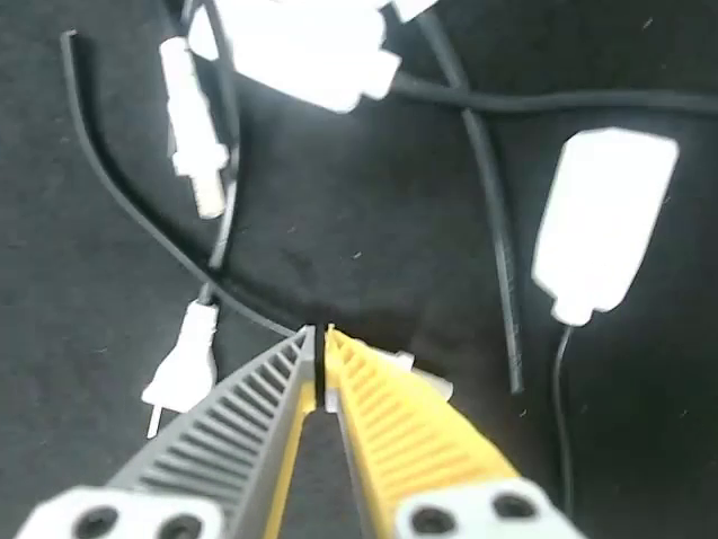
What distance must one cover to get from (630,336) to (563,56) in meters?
0.097

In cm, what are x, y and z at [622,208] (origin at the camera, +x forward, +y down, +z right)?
(15.2, -1.8, 7.7)

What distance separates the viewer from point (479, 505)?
0.241 feet

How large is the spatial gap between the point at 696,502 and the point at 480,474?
0.544ft

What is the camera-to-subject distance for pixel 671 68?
0.160m

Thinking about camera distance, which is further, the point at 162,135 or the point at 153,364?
the point at 153,364

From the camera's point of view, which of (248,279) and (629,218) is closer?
(629,218)

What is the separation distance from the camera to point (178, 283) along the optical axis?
0.181m

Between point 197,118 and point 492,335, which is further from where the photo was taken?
point 492,335

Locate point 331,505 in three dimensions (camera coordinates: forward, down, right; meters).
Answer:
(0.201, 0.092, -0.011)

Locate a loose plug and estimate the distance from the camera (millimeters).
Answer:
(180, 367), 177 millimeters

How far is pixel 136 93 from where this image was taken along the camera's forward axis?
0.165 meters

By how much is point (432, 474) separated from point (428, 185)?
0.106m

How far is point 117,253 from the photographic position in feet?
0.586

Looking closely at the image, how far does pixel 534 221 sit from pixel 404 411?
9.7 cm

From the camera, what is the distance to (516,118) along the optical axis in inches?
6.51

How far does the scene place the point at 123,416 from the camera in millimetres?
194

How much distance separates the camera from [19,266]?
0.593 ft
